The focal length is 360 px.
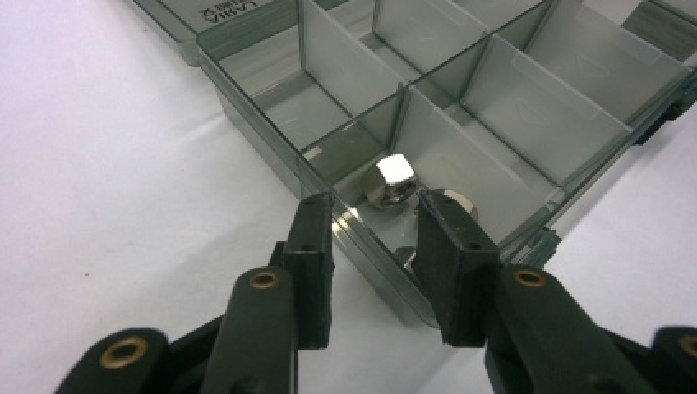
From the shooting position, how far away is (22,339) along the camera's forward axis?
0.387ft

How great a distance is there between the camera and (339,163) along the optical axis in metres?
0.13

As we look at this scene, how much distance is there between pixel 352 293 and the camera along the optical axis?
0.13 meters

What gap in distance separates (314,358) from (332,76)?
11.9 cm

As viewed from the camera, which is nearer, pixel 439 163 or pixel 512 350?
pixel 512 350

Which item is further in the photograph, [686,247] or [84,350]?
[686,247]

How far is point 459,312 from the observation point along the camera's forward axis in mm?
71

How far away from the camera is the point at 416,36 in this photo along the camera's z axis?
17.6 cm

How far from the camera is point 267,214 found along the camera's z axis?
0.15m

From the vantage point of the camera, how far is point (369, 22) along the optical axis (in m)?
0.20

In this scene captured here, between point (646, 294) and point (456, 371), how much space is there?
0.284 feet

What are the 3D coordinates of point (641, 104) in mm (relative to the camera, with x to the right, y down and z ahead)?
(132, -42, 159)

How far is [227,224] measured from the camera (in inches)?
5.61

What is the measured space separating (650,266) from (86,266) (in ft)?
0.73

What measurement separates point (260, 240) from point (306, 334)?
0.08m

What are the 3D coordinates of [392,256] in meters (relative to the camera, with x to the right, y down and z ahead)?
(0.011, 0.015, 0.088)
